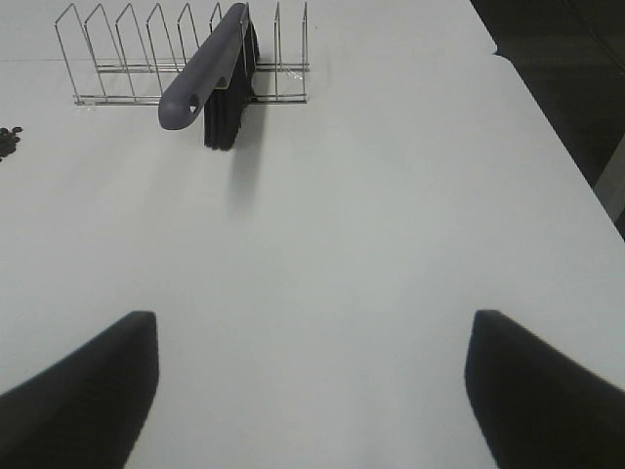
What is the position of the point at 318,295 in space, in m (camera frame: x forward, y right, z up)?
(0.427, 0.005, -0.068)

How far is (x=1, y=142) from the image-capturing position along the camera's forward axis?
574 millimetres

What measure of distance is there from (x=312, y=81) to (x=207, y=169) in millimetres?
222

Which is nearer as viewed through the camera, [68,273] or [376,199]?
[68,273]

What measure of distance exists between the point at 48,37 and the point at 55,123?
0.24m

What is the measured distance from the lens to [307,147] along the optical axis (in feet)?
1.89

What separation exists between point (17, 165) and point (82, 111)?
11.2 centimetres

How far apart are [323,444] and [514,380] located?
0.897ft

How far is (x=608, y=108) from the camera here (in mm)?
2144

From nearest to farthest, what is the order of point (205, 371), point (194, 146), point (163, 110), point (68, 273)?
point (163, 110), point (205, 371), point (68, 273), point (194, 146)

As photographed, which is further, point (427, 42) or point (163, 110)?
point (427, 42)

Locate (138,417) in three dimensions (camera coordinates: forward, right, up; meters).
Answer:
(0.107, -0.038, -0.044)

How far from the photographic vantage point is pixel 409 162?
0.55 m

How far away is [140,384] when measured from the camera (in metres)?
0.11

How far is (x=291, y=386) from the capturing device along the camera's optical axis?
1.211 feet

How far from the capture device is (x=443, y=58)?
0.72m

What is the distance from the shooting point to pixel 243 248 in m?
0.47

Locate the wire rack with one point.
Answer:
(147, 59)
